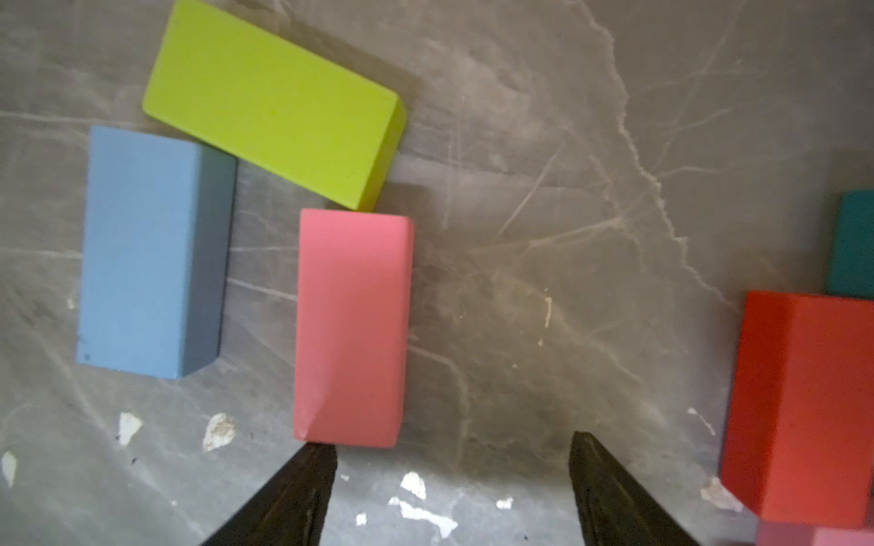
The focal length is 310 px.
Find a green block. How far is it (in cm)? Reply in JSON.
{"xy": [273, 102], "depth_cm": 7.9}
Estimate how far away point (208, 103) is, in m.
0.079
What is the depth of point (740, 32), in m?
0.089
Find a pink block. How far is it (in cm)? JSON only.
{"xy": [352, 325], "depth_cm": 7.3}
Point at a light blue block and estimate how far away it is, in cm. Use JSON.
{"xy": [150, 250], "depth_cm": 8.2}
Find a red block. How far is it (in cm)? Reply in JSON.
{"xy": [803, 406], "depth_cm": 8.4}
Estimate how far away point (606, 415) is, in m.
0.099
